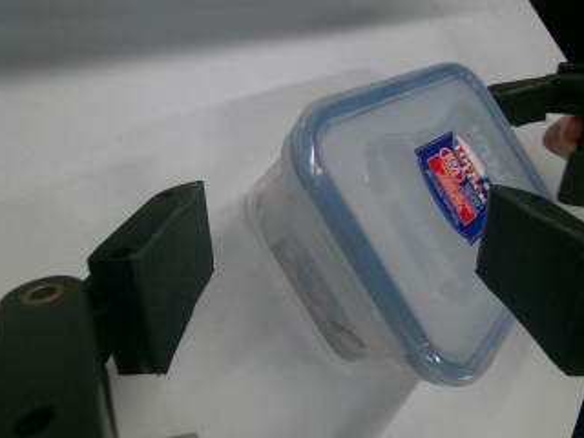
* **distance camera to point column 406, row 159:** 12.4 centimeters
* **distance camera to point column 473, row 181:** 14.0 centimeters
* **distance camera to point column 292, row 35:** 19.6 centimeters
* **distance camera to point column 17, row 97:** 12.1 centimeters
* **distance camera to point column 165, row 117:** 14.4 centimeters
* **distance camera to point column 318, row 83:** 19.4 centimeters
